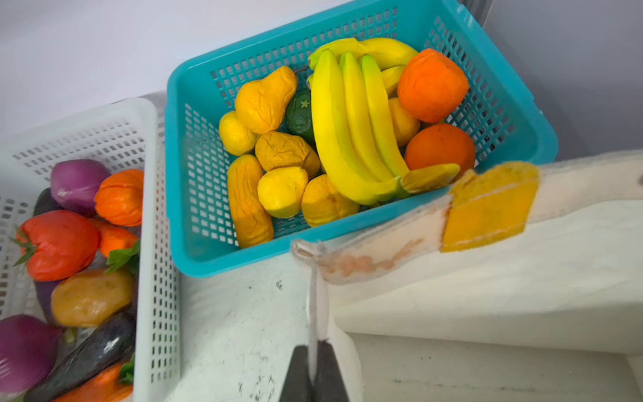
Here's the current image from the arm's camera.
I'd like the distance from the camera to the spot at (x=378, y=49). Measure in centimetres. ~33.7cm
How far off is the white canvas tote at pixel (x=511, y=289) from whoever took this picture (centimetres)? ~17.8cm
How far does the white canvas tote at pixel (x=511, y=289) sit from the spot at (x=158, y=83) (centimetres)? ~42.9cm
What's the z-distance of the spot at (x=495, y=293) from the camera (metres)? ~0.181m
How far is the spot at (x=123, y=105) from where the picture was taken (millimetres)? ~319mm
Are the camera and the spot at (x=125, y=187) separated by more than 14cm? yes
